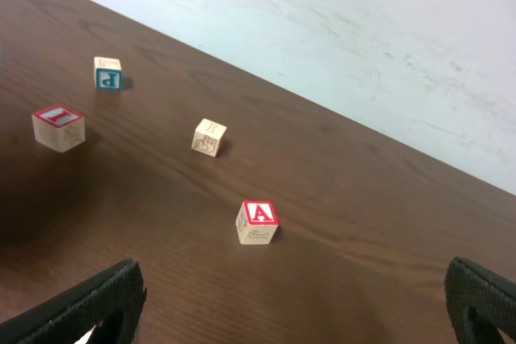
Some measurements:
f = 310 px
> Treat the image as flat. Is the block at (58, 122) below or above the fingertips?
above
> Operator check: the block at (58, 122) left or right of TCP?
left
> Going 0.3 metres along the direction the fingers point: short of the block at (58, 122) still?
no
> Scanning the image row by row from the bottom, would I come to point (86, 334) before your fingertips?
yes
